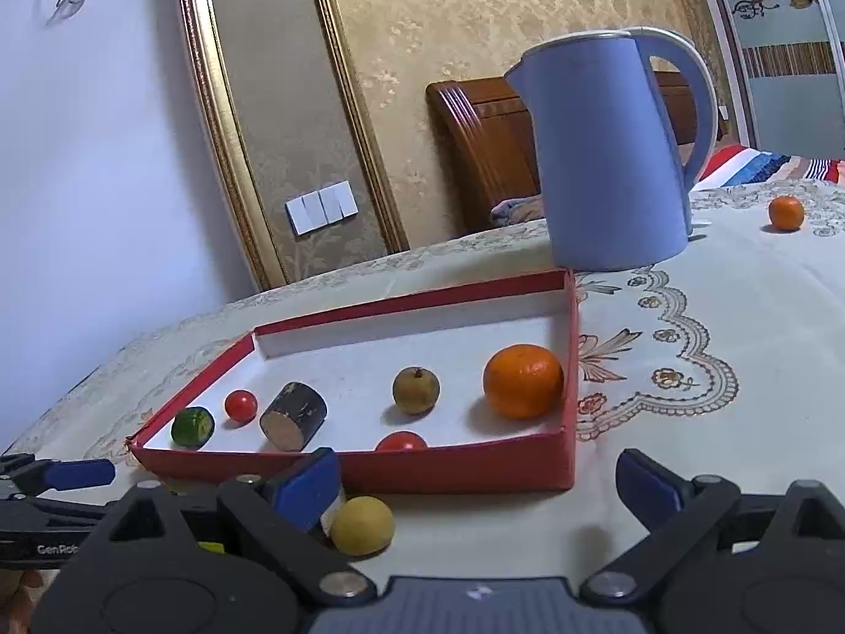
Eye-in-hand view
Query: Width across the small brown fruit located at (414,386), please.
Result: approx. 0.029 metres
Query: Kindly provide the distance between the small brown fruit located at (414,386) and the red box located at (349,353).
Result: approx. 0.146 metres
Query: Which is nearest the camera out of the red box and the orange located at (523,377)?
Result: the orange
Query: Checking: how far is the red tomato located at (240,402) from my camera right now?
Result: approx. 0.321 metres
